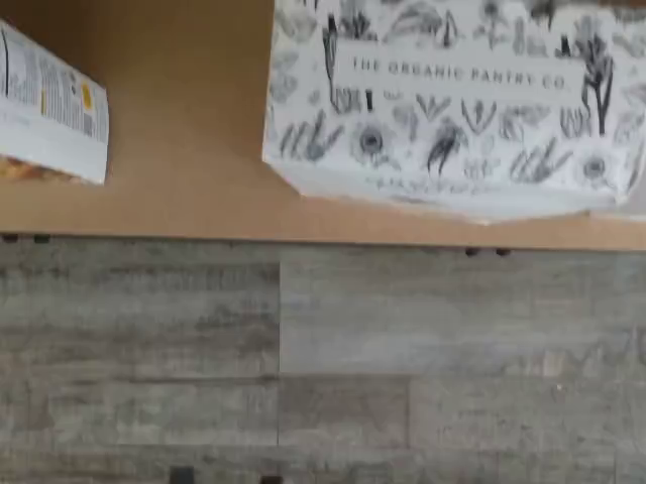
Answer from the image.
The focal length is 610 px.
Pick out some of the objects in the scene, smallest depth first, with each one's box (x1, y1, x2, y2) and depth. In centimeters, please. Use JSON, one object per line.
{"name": "white patterned box", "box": [263, 0, 646, 221], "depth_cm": 19.0}
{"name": "white food package", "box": [0, 19, 109, 184], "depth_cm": 30.5}

